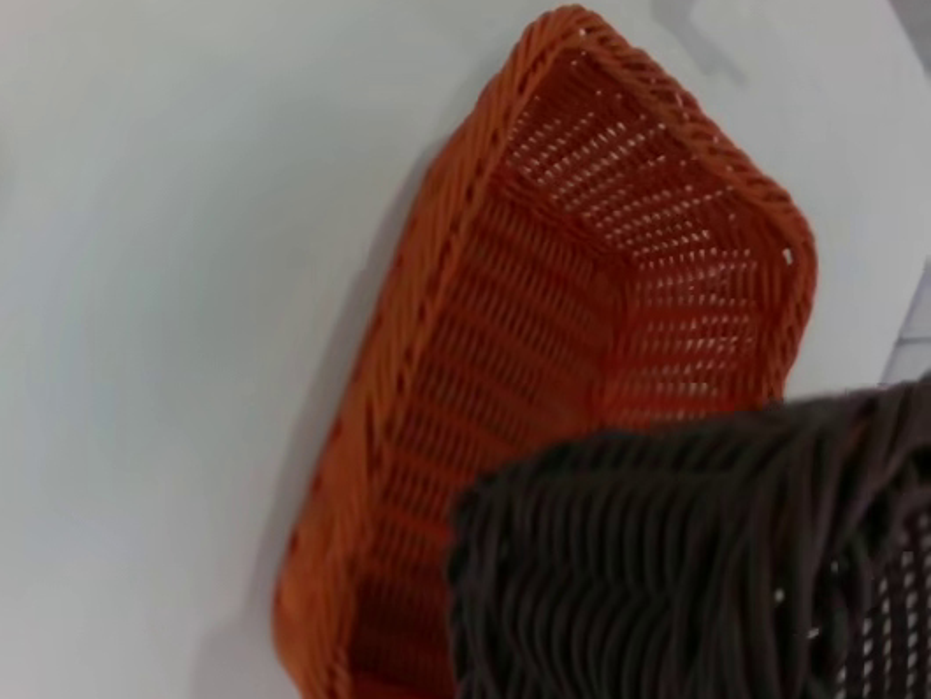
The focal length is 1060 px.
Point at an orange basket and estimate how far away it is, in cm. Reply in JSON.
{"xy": [580, 320], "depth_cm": 52.1}
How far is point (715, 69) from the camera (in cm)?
60.6
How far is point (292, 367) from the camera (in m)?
0.425
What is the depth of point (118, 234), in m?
0.386
